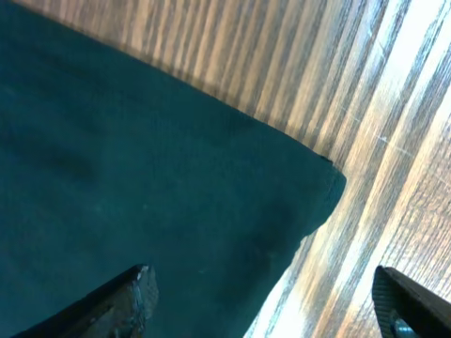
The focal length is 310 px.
The gap between the jaw tips and the fabric located at (128, 175) is about 87 millimeters.
